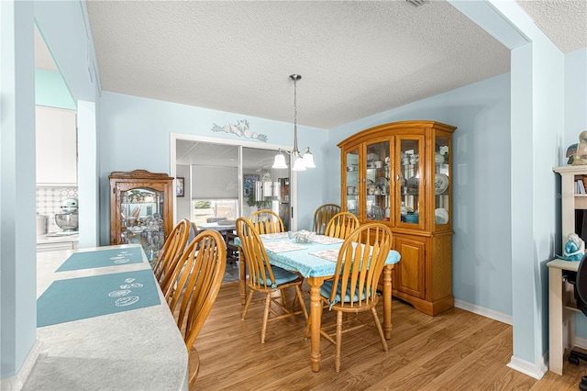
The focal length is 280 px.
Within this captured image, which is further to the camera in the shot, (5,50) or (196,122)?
(196,122)

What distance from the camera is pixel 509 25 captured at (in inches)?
67.2

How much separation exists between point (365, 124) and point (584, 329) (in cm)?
323

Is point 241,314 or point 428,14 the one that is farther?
point 241,314

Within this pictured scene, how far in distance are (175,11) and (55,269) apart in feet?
5.55

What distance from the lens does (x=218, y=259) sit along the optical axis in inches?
44.8

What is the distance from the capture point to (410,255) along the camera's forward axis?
3.09 meters

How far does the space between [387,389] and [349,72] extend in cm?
260

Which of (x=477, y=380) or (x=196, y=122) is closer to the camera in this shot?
(x=477, y=380)

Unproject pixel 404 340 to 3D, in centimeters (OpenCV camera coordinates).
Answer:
(93, 123, 239)

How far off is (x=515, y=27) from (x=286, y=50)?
5.04ft

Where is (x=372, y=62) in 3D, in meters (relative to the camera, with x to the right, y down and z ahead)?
(0.71, -1.19, 2.53)

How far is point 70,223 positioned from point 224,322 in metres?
1.96

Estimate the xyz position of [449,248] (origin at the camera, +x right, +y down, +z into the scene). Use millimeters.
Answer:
(1748, 590, 3160)

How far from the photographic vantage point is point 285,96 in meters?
3.38

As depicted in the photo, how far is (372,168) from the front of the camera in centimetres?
360

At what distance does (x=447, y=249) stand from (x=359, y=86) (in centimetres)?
202

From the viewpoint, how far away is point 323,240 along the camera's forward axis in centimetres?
306

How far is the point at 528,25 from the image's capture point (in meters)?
1.88

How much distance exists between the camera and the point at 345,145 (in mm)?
3977

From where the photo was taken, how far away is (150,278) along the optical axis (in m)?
1.36

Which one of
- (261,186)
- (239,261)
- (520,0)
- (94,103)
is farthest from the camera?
(261,186)

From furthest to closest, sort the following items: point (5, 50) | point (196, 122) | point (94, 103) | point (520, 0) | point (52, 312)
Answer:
point (196, 122), point (94, 103), point (520, 0), point (52, 312), point (5, 50)
